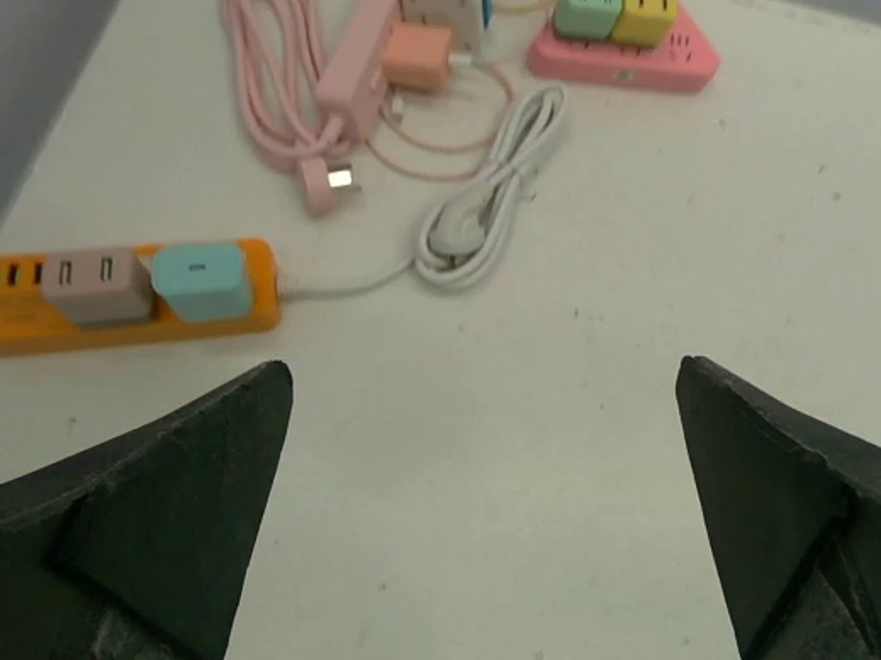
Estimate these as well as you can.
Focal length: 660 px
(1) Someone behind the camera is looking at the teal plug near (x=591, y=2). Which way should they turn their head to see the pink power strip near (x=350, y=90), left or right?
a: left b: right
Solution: a
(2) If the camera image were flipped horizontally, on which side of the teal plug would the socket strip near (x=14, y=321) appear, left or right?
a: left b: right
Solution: b
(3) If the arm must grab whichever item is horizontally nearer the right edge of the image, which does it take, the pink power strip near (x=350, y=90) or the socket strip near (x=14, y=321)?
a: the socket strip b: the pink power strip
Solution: b
